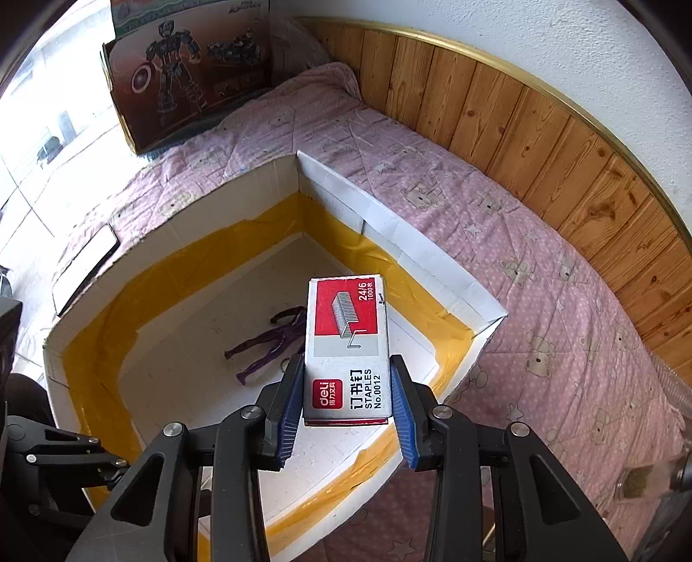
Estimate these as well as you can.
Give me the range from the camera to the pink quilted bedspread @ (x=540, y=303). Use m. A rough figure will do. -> 0.30 metres, roughly.
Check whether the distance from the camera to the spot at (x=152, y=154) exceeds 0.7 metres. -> no
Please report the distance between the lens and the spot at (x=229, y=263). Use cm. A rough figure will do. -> Roughly 26 centimetres.
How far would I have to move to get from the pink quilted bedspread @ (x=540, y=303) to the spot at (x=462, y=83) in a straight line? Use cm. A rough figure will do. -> About 40 centimetres, straight-line.
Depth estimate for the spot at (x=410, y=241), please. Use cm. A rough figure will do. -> Looks like 18 centimetres.
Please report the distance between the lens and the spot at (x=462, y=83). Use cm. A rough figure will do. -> That's 34 centimetres.
